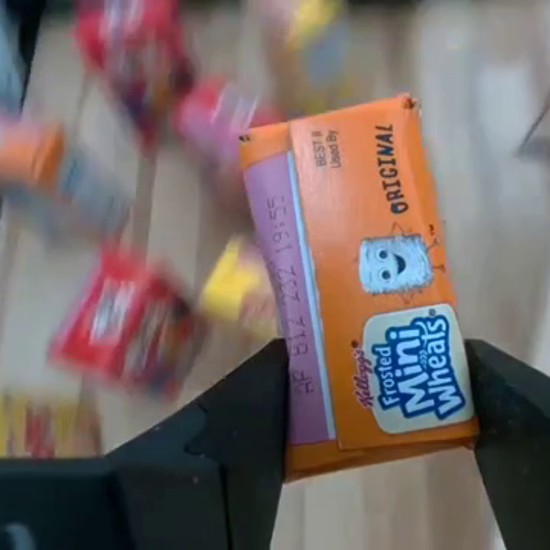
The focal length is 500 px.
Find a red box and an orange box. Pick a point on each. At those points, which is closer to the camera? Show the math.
Red box: pixel (129, 31), depth ≈ 35.7 cm
Orange box: pixel (335, 173), depth ≈ 9.1 cm
Comparison: 9.1 < 35.7
Closer to the camera: orange box
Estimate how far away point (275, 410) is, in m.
0.083
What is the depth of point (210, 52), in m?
0.508
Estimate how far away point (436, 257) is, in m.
0.089
